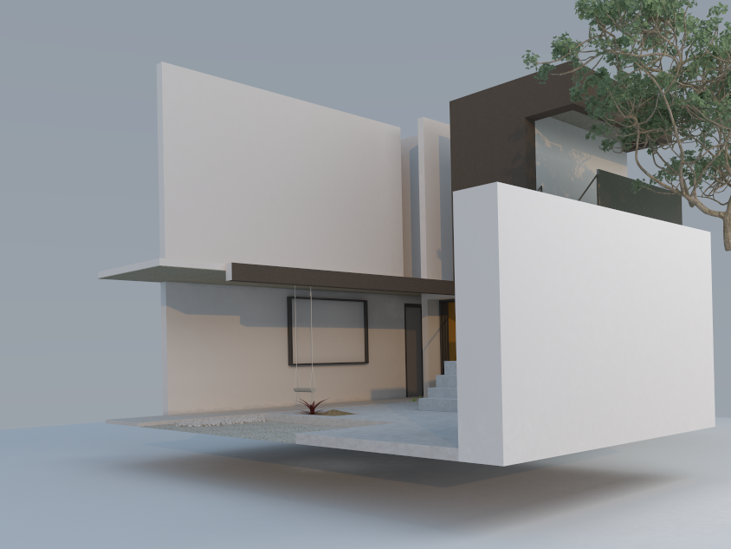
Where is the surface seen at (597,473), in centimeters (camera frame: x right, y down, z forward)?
(301, 257, 967)

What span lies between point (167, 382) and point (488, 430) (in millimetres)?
7532

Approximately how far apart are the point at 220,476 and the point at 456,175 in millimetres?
7604

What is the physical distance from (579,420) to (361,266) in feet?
29.7

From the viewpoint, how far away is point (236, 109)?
14.0 m

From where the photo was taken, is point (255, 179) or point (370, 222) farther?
point (370, 222)

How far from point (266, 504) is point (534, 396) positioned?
331 cm

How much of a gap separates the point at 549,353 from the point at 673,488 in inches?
119

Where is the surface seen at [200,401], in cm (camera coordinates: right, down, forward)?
(-279, 215, 1287)

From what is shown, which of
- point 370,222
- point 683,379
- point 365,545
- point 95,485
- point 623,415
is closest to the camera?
point 365,545

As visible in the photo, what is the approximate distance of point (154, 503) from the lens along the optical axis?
8.33 metres

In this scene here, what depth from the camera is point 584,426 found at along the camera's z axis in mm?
7049

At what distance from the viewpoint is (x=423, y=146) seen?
52.7ft

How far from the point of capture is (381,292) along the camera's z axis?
51.2ft

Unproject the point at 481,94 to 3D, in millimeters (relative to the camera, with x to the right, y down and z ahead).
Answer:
(2166, -3346, 14631)

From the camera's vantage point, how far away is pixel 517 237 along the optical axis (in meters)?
6.56

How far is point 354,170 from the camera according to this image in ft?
51.8

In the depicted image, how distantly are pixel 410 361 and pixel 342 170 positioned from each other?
4.29m

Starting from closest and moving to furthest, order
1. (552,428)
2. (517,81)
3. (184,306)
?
1. (552,428)
2. (184,306)
3. (517,81)

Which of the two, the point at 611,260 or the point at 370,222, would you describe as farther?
the point at 370,222

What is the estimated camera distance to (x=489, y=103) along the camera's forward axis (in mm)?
14462

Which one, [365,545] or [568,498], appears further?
[568,498]

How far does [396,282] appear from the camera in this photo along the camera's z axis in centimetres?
1354
